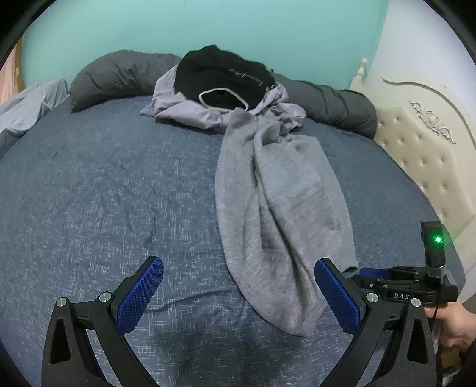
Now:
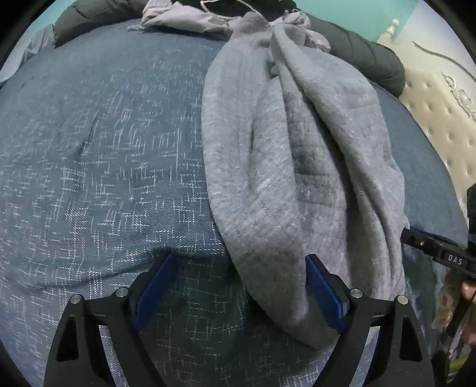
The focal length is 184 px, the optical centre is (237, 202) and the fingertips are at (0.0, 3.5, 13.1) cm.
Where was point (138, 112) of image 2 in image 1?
[180, 216]
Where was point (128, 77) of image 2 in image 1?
[164, 183]
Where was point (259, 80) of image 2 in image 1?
[247, 183]
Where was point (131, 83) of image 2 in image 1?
[168, 190]
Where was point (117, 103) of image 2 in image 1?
[165, 207]
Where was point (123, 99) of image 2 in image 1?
[167, 204]
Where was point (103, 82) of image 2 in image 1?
[147, 185]
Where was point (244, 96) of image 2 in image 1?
[239, 199]
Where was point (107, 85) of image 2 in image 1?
[151, 190]
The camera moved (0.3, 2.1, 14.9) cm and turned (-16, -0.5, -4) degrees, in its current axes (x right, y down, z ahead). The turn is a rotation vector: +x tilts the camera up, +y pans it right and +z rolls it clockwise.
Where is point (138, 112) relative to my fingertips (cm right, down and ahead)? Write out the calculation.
Match in image 1: (180, 216)
Lens distortion: too large to triangulate
Estimated depth ≈ 14.3 cm
Right of the camera ≈ -9.6 cm
Down from the camera ≈ -8.7 cm
From the fingertips = (right, down, depth) - fingertips = (-9.6, -8.7, 14.3) - (0.0, 3.5, 13.1) = (-9.6, -12.2, 1.2) cm
If I closed now, would that point be between the fingertips? no
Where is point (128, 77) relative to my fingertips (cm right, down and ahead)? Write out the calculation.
Match in image 1: (164, 183)
Lens distortion: too large to triangulate
Estimated depth ≈ 15.9 cm
Right of the camera ≈ -13.7 cm
Down from the camera ≈ -15.6 cm
From the fingertips = (right, down, depth) - fingertips = (-13.7, -15.6, 15.9) - (0.0, 3.5, 13.1) = (-13.7, -19.1, 2.8) cm
If I closed now, would that point be between the fingertips? no
